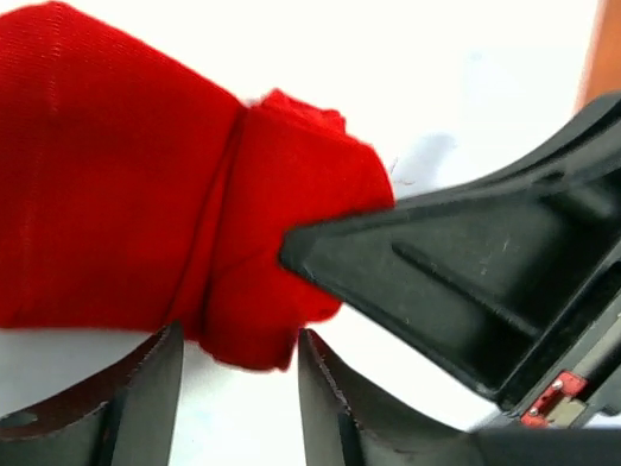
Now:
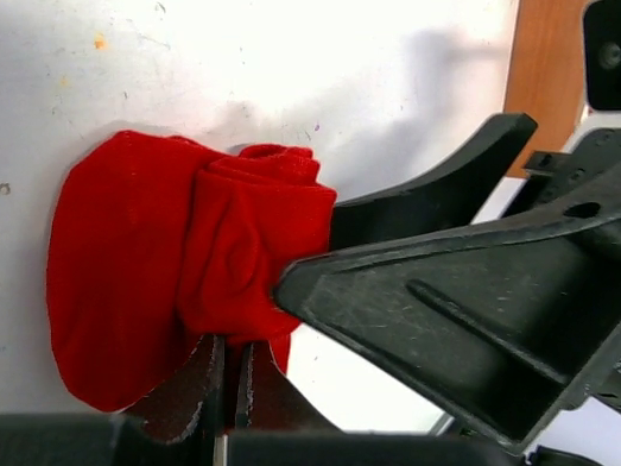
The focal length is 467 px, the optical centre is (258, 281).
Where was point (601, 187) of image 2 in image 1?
moved
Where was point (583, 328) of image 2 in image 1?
moved
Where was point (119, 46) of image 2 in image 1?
out of view
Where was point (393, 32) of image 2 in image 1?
out of view
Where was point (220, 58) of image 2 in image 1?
out of view
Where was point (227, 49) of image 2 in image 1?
out of view
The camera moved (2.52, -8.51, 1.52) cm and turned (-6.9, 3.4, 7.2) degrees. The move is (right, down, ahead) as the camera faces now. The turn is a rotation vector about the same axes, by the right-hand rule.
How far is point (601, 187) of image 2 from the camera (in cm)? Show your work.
In image 1: it moved, so can't triangulate
Depth ≈ 12.0 cm
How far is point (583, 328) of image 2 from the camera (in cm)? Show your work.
In image 1: it moved, so can't triangulate
Depth ≈ 12.3 cm
